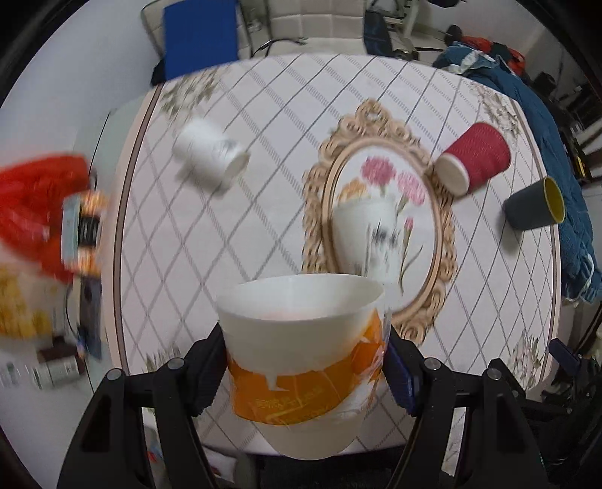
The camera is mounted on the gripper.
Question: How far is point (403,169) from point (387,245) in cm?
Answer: Roughly 14.5 cm.

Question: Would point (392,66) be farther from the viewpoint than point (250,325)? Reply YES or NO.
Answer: YES.

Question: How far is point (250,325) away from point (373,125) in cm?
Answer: Roughly 34.4 cm.

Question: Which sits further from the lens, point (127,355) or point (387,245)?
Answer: Point (127,355).

